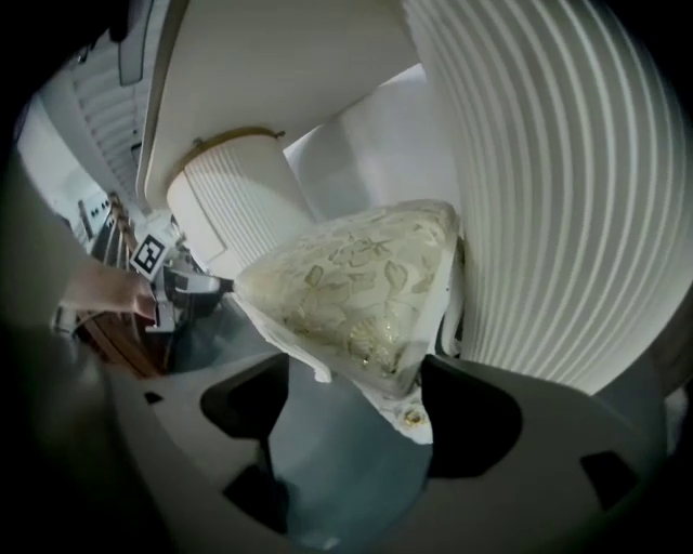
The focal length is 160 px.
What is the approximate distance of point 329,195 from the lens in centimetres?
65.4

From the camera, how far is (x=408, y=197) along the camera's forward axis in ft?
1.627

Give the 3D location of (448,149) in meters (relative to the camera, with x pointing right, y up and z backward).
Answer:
(0.269, 0.345, -0.340)

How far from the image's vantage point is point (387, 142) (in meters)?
0.415

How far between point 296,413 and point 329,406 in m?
0.122

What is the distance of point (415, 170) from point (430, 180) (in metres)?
0.055

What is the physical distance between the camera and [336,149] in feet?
1.695

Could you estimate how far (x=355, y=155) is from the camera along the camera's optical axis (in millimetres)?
497

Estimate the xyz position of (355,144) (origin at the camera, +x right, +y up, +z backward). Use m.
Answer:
(0.018, 0.448, -0.467)

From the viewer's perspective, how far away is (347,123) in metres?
0.428

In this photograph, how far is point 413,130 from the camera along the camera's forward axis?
13.97 inches

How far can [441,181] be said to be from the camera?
0.407 metres

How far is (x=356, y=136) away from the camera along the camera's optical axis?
1.467ft

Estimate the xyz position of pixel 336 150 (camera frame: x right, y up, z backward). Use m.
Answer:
(-0.052, 0.465, -0.519)
